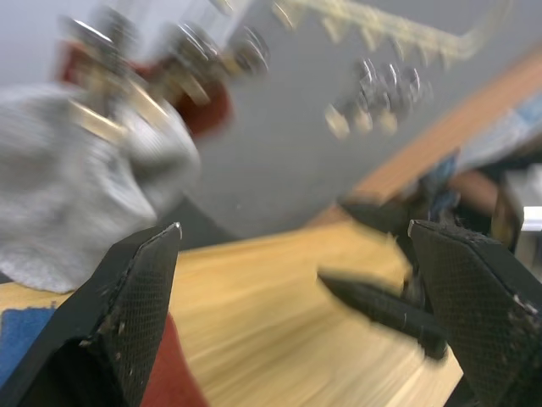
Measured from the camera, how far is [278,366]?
32.5 centimetres

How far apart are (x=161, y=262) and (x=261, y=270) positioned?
301mm

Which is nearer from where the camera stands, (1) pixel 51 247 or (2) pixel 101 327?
(2) pixel 101 327

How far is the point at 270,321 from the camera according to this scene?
34.9cm

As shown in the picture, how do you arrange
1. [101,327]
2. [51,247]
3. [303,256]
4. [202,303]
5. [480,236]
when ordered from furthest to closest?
[303,256]
[202,303]
[51,247]
[480,236]
[101,327]

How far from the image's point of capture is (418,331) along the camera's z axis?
165mm

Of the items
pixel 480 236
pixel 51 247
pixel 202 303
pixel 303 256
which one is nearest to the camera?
pixel 480 236

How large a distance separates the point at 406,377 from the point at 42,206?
450 mm

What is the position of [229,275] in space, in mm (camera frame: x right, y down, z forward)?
(-40, 74, 351)

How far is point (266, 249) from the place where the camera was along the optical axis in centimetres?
40.4

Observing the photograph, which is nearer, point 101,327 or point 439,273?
point 101,327

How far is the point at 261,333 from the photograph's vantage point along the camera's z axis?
1.096 feet

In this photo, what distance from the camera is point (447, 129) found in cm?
45.7

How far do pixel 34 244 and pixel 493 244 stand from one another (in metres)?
0.259

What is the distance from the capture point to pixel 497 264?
0.068m

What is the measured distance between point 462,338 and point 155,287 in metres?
0.074

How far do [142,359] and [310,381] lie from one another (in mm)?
313

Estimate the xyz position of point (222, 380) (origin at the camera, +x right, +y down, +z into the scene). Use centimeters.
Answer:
(-3.9, 15.1, 28.5)

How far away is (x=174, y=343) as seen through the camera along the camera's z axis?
0.911ft

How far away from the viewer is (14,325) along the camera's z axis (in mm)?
213

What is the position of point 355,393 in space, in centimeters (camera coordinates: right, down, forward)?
(9.8, 20.9, 36.4)

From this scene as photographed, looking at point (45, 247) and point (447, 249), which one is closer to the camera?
point (447, 249)
